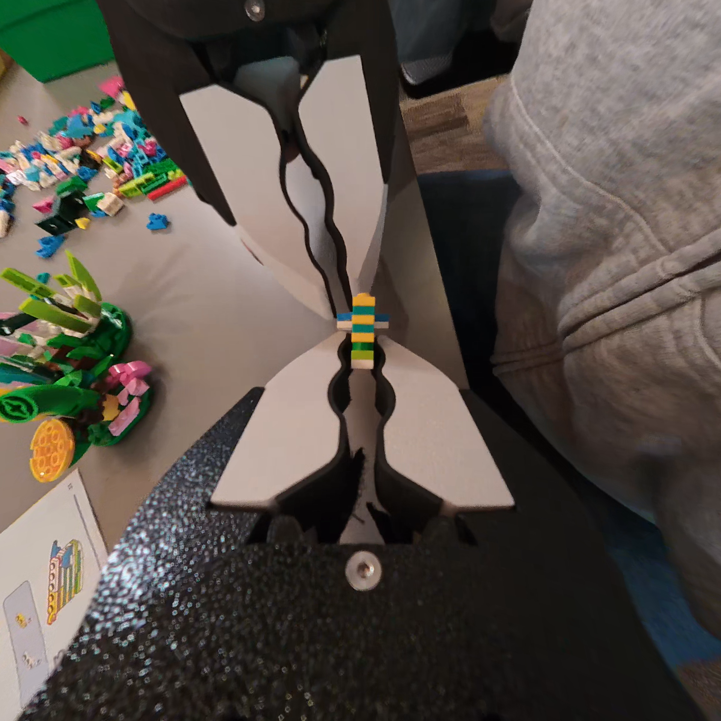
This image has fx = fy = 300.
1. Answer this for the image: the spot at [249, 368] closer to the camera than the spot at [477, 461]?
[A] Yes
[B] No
B
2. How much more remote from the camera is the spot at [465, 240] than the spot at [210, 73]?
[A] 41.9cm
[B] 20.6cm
B
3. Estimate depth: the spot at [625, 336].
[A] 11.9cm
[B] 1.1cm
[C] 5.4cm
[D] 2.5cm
A
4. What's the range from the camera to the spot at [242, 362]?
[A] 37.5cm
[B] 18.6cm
B
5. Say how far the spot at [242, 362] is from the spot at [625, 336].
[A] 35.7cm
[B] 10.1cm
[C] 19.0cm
C
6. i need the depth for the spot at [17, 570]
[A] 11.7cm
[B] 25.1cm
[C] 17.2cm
C
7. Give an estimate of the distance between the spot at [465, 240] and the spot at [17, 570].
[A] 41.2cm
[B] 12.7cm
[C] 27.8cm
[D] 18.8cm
A
